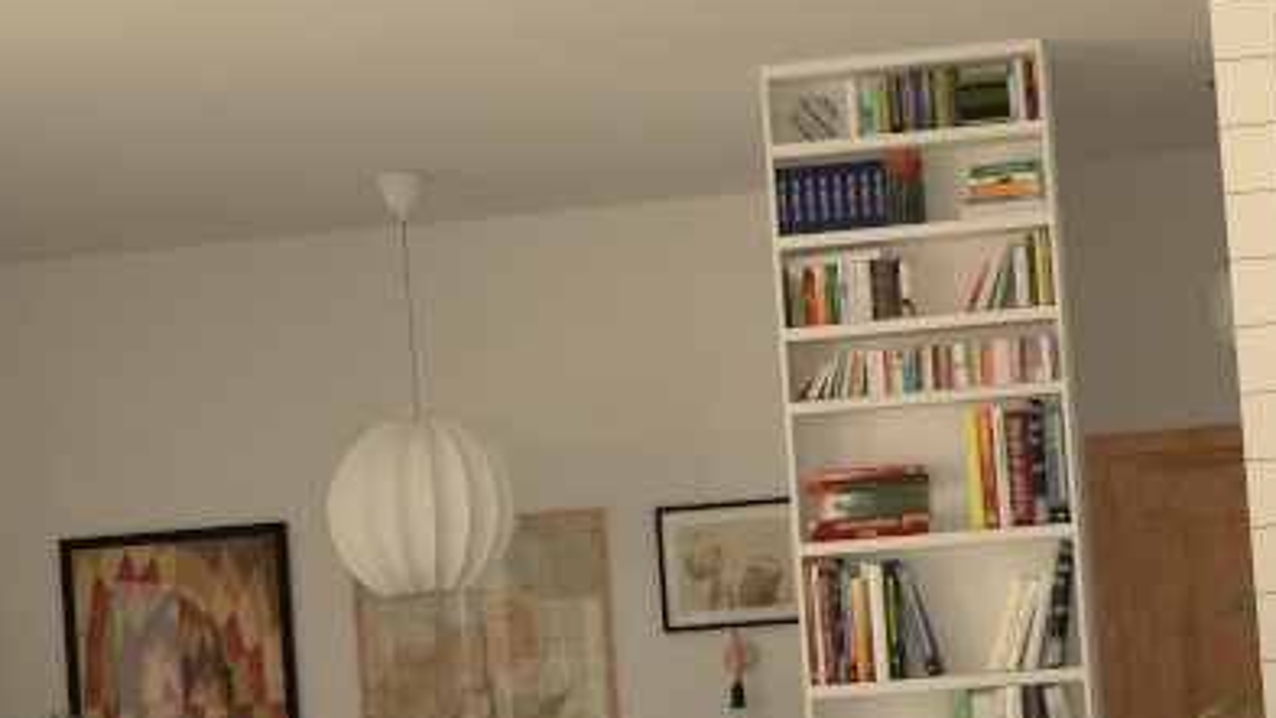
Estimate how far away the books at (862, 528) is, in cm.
728.5
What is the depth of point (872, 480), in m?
7.293
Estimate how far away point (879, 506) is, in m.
7.265
